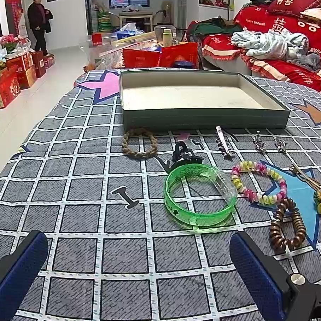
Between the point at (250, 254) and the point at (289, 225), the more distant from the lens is the point at (289, 225).
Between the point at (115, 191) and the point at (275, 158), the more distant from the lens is the point at (275, 158).
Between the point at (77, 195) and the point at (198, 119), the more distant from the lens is the point at (198, 119).
